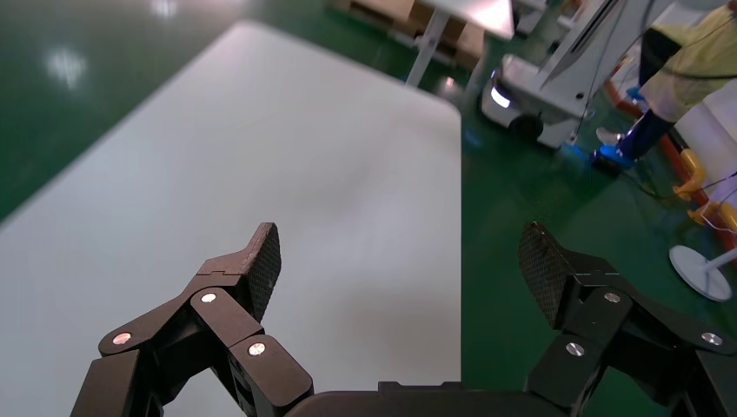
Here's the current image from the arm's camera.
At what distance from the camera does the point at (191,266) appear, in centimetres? Close to 35.9 centimetres.
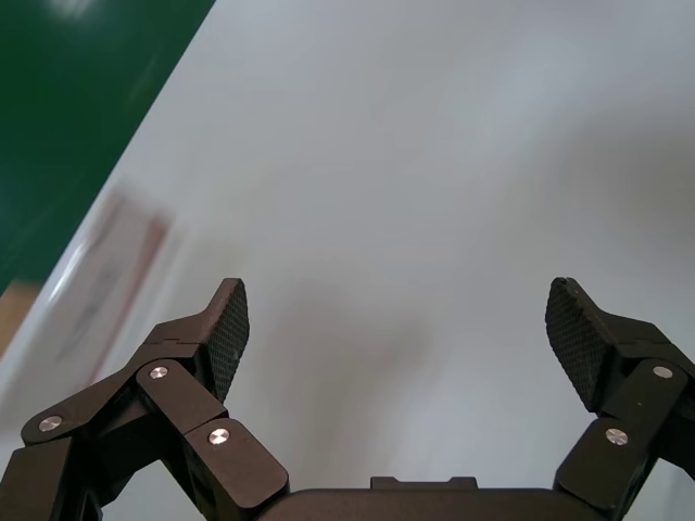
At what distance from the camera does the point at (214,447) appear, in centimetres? Close to 8.5 centimetres.
